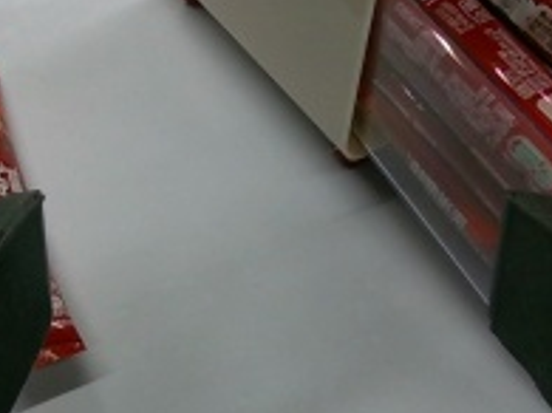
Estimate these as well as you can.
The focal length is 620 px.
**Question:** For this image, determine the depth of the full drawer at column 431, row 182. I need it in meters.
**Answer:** The full drawer at column 431, row 182 sits about 0.171 meters away.

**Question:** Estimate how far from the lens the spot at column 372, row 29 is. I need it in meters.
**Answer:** The spot at column 372, row 29 sits about 0.167 meters away.

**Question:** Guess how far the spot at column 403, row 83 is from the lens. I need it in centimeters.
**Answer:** Depth: 16.4 centimeters.

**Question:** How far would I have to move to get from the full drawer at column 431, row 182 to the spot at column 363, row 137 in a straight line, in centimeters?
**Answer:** Just about 2.8 centimeters.

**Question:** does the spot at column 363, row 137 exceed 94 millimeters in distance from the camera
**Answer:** yes

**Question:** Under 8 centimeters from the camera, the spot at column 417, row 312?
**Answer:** no

